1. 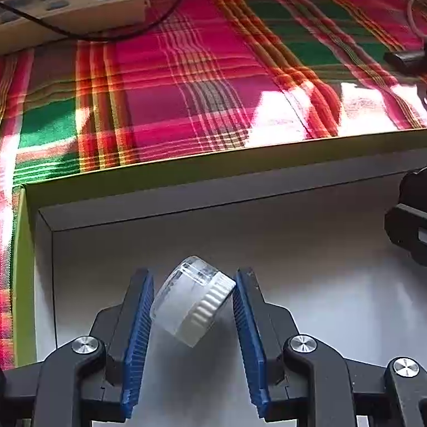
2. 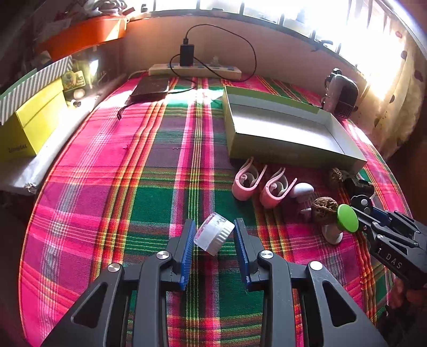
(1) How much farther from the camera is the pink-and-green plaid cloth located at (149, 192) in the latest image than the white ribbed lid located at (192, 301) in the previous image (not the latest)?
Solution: 4.7cm
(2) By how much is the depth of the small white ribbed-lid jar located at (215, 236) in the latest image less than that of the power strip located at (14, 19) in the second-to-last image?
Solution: 12.4cm
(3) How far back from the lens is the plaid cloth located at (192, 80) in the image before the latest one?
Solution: 20.9cm
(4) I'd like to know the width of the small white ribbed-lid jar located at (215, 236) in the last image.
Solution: 1.9cm
